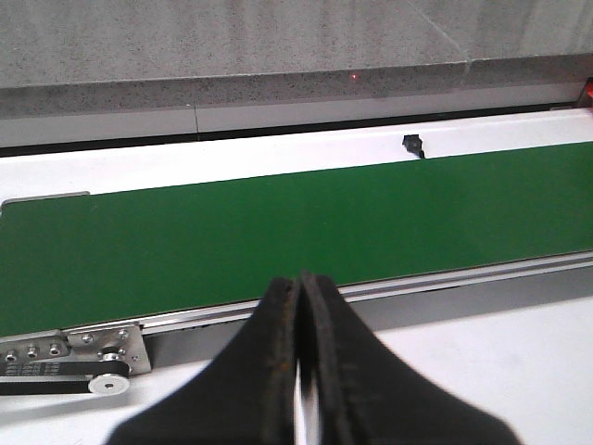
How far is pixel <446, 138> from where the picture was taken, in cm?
Roughly 65 centimeters.
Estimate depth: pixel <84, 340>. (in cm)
Roughly 33 centimeters.
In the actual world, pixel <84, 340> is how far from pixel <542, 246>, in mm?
Roughly 376 millimeters.
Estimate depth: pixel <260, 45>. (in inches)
Roughly 25 inches.
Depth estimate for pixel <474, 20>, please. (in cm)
Roughly 73 centimeters.
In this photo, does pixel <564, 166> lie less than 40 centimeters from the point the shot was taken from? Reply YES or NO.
NO.
